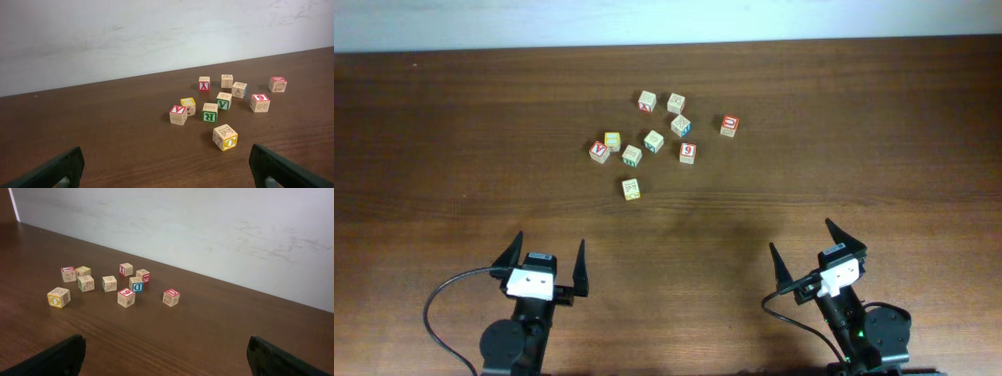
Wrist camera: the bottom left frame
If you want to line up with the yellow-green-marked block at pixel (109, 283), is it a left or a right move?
It's left for the yellow-green-marked block at pixel (109, 283).
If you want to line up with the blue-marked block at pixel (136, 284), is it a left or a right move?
It's left for the blue-marked block at pixel (136, 284).
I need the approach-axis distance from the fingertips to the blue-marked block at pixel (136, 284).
Around 33.2 centimeters to go.
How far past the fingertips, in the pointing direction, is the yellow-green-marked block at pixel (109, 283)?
31.8 centimeters.
